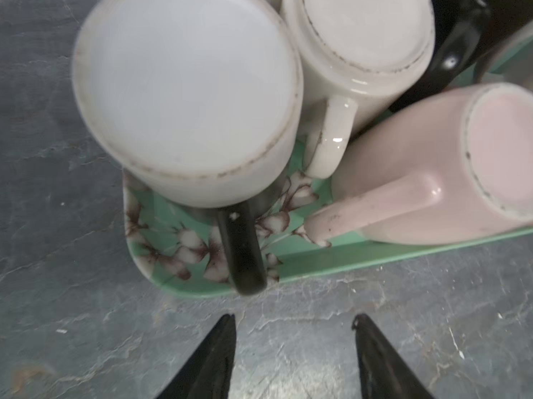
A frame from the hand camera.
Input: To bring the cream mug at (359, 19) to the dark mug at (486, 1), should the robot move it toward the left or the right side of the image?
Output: right
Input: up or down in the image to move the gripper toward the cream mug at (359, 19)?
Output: up
